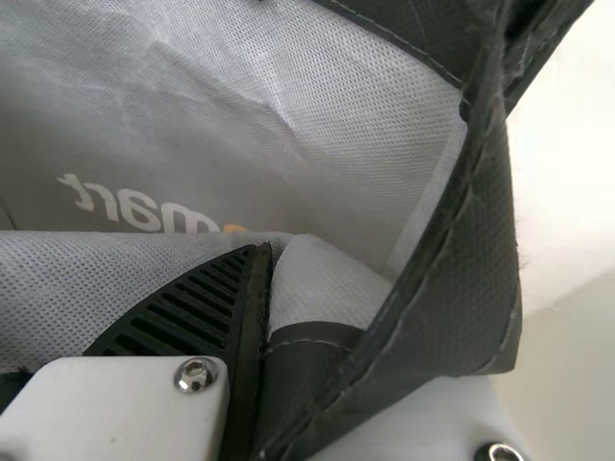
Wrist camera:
i need the depth for point (589, 260)
Answer in m.
Answer: 0.375 meters.
Which is the more distant of point (570, 178) and point (588, 275)?
Answer: Point (588, 275).
how far away is point (589, 222) from the camera in this shot
Answer in m.
Answer: 0.346 meters.
Estimate how far point (589, 260) lies from point (589, 222) in the physical scene. Answer in m.
Answer: 0.053 meters.
How far back from the lens is point (564, 294) (m)?
Answer: 0.409 meters.
